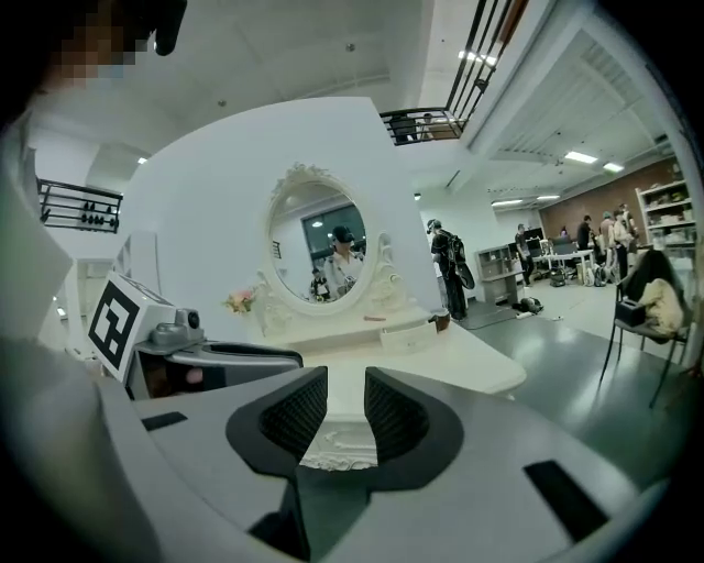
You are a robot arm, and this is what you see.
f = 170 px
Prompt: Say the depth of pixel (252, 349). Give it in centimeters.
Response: 14.5 cm.

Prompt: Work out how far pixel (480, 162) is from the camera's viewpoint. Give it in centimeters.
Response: 180.8 cm.

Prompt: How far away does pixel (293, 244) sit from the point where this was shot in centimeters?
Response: 74.5 cm.

